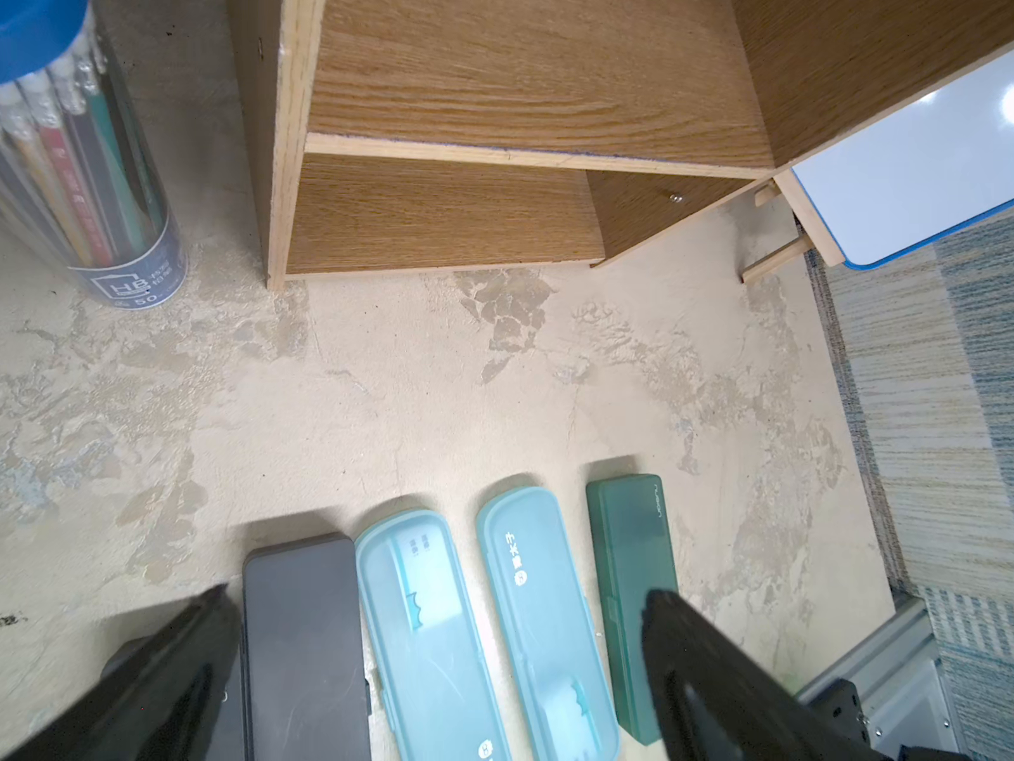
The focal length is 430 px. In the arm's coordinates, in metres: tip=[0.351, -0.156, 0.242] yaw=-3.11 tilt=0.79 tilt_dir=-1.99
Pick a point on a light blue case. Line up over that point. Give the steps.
Light blue case: at (524, 540)
Where the gripper would land: (314, 519)
Offset right in the picture ≈ 0.159 m
Offset up in the picture ≈ -0.020 m
Picture right, in the arm's axes = (cos(yaw), sin(yaw)) = (cos(-3.11), sin(-3.11)) = (-1.000, -0.032)
Picture up, in the arm's axes = (-sin(yaw), cos(yaw)) = (0.032, -1.000)
Move = offset right * picture right + offset up * picture up = 0.159 * (-1.000, -0.032) + (-0.020) * (0.032, -1.000) = (-0.160, 0.015) m
New position = tip + move = (0.351, -0.156) + (-0.160, 0.015) = (0.191, -0.141) m
Distance to move = sqrt((-0.160)^2 + 0.015^2) = 0.161 m
Lined up already (within 0.02 m)? 0.161 >= 0.02, so no
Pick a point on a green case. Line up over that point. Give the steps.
Green case: at (630, 532)
Where the gripper would land: (314, 519)
Offset right in the picture ≈ 0.264 m
Offset up in the picture ≈ -0.018 m
Picture right, in the arm's axes = (cos(yaw), sin(yaw)) = (cos(-3.11), sin(-3.11)) = (-1.000, -0.032)
Picture up, in the arm's axes = (-sin(yaw), cos(yaw)) = (0.032, -1.000)
Move = offset right * picture right + offset up * picture up = 0.264 * (-1.000, -0.032) + (-0.018) * (0.032, -1.000) = (-0.265, 0.010) m
New position = tip + move = (0.351, -0.156) + (-0.265, 0.010) = (0.086, -0.146) m
Distance to move = sqrt((-0.265)^2 + 0.010^2) = 0.265 m
Lined up already (within 0.02 m)? 0.265 >= 0.02, so no
